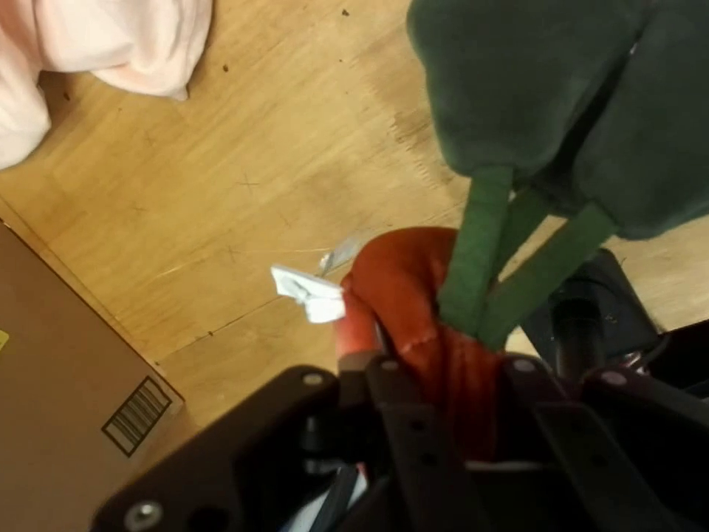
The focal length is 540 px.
Q1. Tell me how far into the scene the point at column 235, row 442 sits, measured from the camera. (Unit: m) Just the number.
A1. 0.098

Q2. Tell me how far into the scene the point at column 259, row 226 sits, measured from the camera. (Unit: m) Just the number.
A2. 0.429

Q3. Tell me how far into the scene the point at column 281, row 411 sits, measured from the camera. (Unit: m) Just the number.
A3. 0.108

Q4. Tell me how far into the scene the point at column 298, row 352 sits, measured from the camera. (Unit: m) Just the number.
A4. 0.485

Q5. Tell me how far into the scene the point at column 599, row 374 sits, measured from the camera. (Unit: m) Just the number.
A5. 0.125

